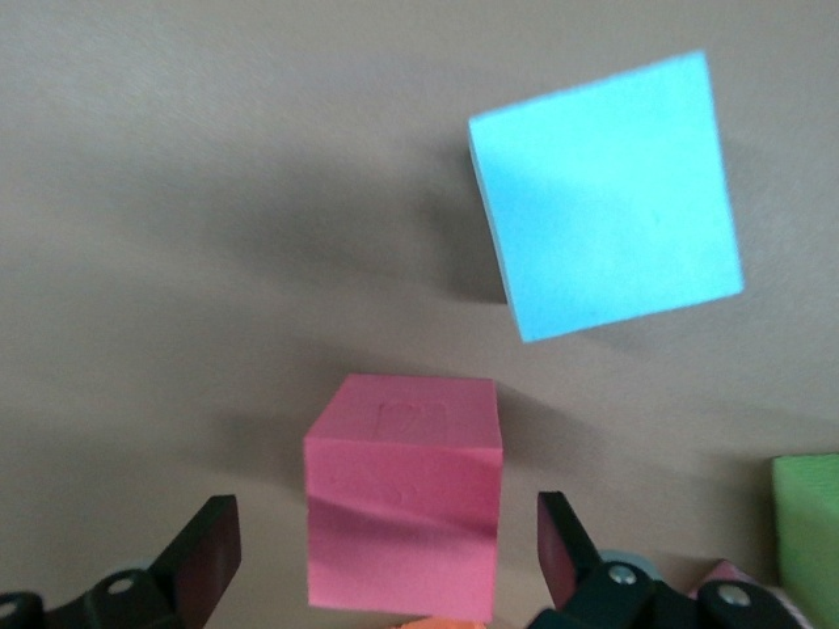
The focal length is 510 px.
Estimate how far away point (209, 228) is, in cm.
20.1
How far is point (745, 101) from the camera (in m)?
0.17
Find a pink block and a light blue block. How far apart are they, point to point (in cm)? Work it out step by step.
Pink block: at (403, 451), depth ≈ 13.9 cm
Light blue block: at (601, 176), depth ≈ 12.7 cm
Gap in the image plane ≈ 8.8 cm
Depth gap = 13.9 − 12.7 = 1.2 cm
Distance = √(gap in the image plane² + depth gap²) = √(8.8² + 1.2²) = 8.9 cm
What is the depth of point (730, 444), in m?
0.19
